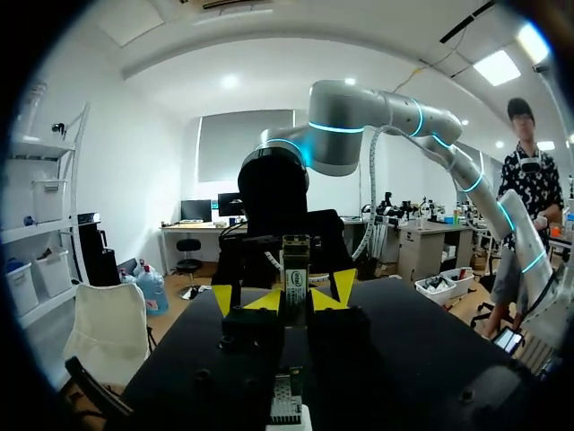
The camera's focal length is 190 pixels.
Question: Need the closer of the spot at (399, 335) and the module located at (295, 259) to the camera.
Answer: The module located at (295, 259).

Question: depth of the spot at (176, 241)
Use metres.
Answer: Approximately 2.552 m.

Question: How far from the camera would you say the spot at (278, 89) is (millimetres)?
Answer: Approximately 2144 mm.

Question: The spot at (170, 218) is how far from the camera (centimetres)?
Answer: Approximately 252.9 cm.

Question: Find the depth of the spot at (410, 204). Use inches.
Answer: Approximately 74.3 in.

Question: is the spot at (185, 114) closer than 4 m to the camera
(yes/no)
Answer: Yes.

